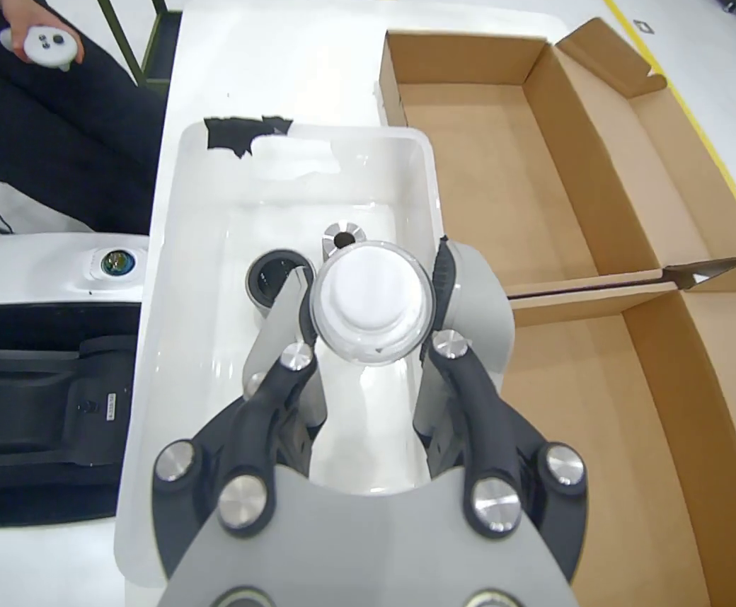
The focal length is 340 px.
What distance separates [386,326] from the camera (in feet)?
0.33

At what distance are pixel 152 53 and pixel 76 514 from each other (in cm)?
110.0

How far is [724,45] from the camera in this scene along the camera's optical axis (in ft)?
5.26

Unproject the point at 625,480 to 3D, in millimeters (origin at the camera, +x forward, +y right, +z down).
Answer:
(295, 231, 160)

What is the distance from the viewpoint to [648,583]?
0.27 m

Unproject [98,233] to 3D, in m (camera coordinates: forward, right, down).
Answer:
(0.580, -0.465, -0.119)

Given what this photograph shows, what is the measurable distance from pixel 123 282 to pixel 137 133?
0.874ft

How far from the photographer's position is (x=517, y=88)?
1.387ft

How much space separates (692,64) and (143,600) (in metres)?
2.71

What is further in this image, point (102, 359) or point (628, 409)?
point (102, 359)

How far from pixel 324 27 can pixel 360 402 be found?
48.9 cm

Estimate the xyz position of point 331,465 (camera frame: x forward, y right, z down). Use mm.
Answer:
(286, -30, 129)

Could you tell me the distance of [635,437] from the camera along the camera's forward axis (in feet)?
1.00

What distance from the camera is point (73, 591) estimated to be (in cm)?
43.2

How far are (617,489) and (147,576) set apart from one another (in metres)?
0.35

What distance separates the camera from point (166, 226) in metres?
0.23

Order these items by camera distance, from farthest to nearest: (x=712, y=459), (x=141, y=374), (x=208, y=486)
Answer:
1. (x=712, y=459)
2. (x=141, y=374)
3. (x=208, y=486)

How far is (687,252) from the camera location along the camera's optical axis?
13.01 inches

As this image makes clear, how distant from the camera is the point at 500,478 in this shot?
2.49 inches

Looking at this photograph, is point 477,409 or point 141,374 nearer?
point 477,409

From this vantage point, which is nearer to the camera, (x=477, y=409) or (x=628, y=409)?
(x=477, y=409)

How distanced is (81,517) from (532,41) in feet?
2.77

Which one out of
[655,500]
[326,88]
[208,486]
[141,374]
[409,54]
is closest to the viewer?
[208,486]
